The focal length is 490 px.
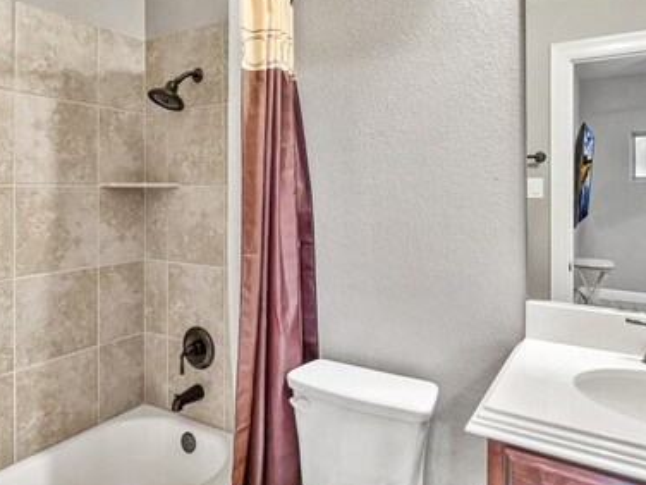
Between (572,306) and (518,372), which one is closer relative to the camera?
(518,372)

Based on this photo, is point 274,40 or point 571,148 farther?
point 274,40

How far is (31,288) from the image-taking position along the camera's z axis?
1628 mm

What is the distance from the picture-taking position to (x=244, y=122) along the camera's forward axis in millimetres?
1536

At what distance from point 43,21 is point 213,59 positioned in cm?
58

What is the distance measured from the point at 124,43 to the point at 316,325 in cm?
137

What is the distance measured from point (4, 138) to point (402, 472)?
5.21ft

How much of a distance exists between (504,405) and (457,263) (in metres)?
0.60

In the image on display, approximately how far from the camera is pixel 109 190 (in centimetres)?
191

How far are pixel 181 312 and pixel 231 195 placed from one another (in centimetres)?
61

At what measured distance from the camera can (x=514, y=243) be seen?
1.36 m

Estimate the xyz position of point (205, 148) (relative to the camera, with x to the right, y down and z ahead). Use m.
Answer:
(-0.46, -0.35, 1.90)

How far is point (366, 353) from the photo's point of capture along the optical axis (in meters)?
1.56

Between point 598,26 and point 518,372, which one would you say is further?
point 598,26

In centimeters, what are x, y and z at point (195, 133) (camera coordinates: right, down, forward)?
(-50, -42, 193)

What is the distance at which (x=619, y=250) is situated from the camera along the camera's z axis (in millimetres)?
1272

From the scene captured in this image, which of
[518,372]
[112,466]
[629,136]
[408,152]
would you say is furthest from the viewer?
[112,466]

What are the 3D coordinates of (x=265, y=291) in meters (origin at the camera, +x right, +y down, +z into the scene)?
(-0.18, 0.16, 1.52)

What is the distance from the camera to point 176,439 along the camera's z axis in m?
1.87

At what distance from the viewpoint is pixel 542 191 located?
133 centimetres

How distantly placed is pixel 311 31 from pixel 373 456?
1338 millimetres

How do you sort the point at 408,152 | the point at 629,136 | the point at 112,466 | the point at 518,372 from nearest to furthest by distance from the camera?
the point at 518,372, the point at 629,136, the point at 408,152, the point at 112,466

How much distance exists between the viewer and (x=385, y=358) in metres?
1.53
